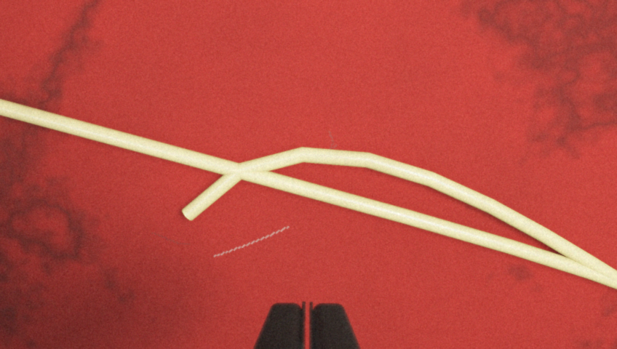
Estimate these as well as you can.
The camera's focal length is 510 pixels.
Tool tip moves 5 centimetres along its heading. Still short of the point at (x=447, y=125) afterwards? Yes
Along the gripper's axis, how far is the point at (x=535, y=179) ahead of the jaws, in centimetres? 10.6 centimetres forward.
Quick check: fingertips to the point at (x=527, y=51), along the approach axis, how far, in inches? Roughly 4.2 inches.
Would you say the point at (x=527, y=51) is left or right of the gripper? Confirmed: right.
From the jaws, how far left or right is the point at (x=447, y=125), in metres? Approximately 0.054 metres to the right.
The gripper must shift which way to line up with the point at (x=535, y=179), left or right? right
